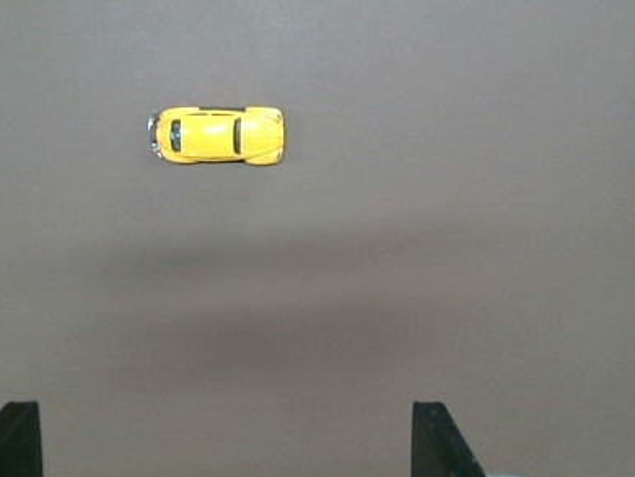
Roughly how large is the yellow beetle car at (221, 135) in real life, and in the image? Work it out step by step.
Physical size ≈ 11.1 cm
Edges: (150, 135), (284, 135)
Apparent size = 284 − 150 = 134 px
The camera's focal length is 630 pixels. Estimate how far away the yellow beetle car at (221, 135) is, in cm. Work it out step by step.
Depth = focal length × physical size ÷ apparent size = 630 × 11.1 ÷ 134 = 52.2 cm
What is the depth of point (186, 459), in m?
0.573
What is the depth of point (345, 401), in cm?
56.7
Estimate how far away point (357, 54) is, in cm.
53.4
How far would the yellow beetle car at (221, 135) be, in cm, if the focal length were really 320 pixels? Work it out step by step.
Depth = focal length × physical size ÷ apparent size = 320 × 11.1 ÷ 134 = 26.5 cm
